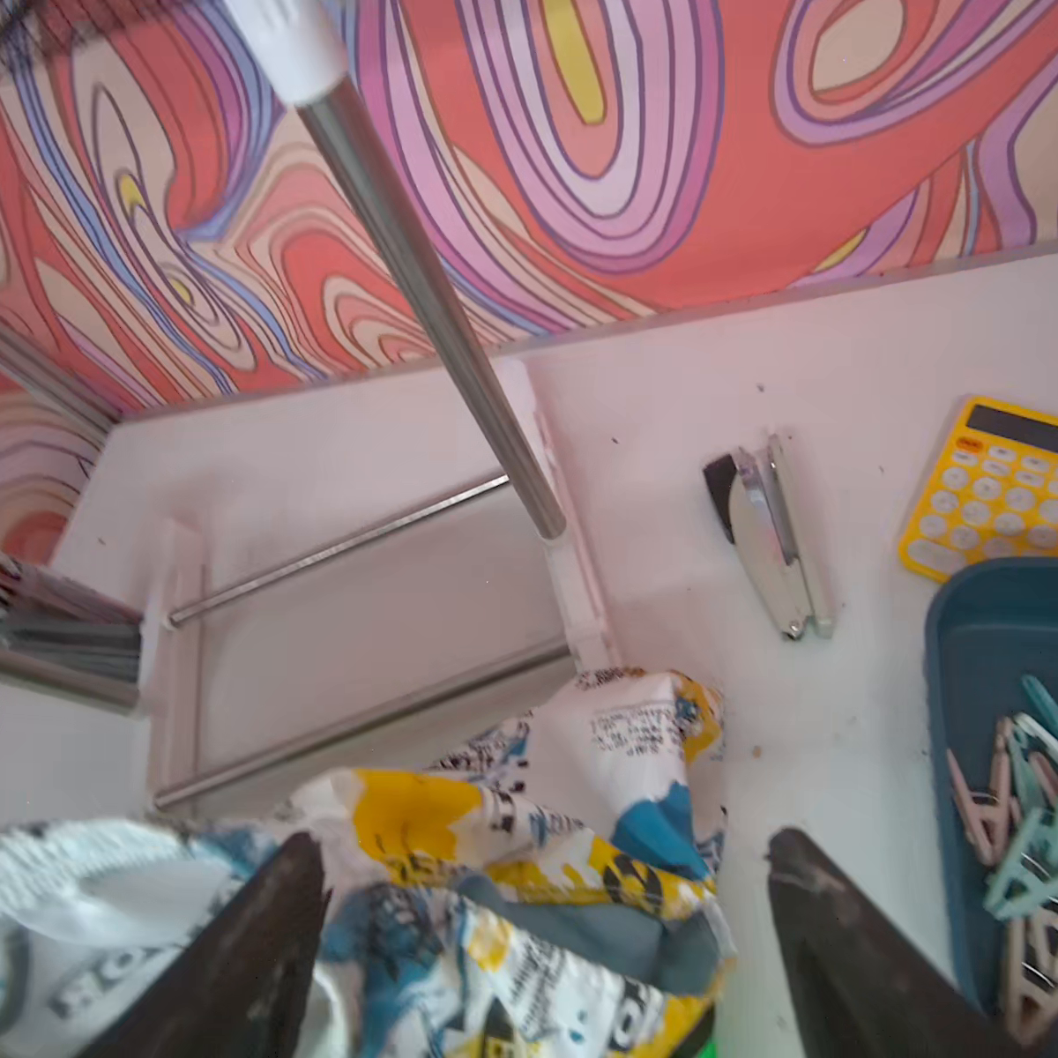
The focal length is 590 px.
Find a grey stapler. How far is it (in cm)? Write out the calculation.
Location: (748, 482)
Opposite edges: (740, 449), (802, 634)
Apparent size = √((802 − 740)² + (634 − 449)²) = 195 px
True size ≈ 15.0 cm
Distance = focal length × true size ÷ apparent size = 590 × 15.0 ÷ 195 = 45.4 cm
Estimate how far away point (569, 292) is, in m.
0.624
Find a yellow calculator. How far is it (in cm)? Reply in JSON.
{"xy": [1013, 475], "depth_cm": 42.3}
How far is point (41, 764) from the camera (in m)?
0.585
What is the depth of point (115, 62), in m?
0.481
